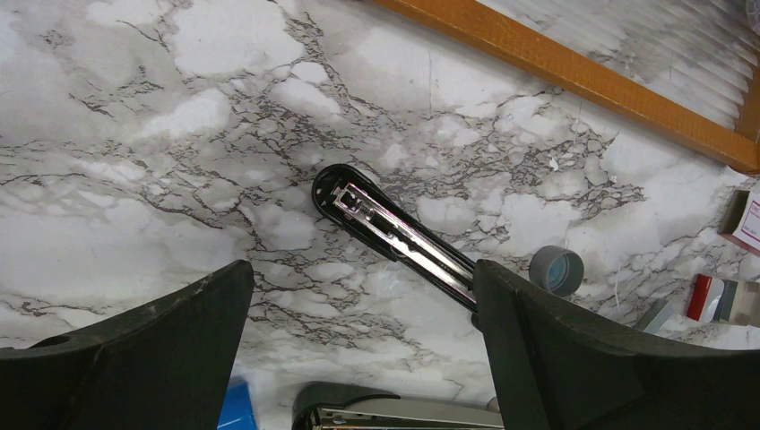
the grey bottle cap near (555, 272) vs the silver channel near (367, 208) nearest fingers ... silver channel
